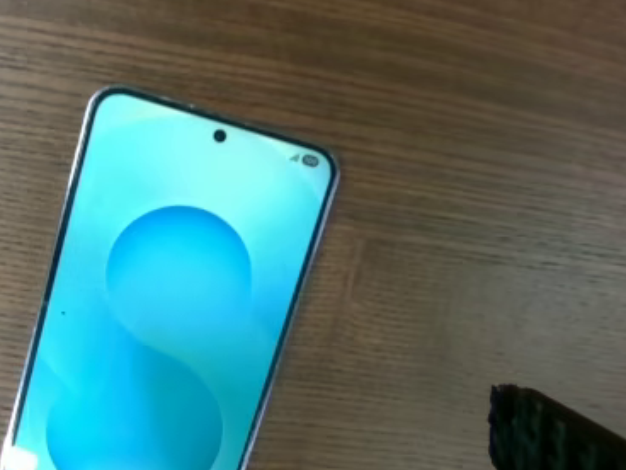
From the wrist camera view, how far is the phone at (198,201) from the fingertips?
7.1 cm, roughly.
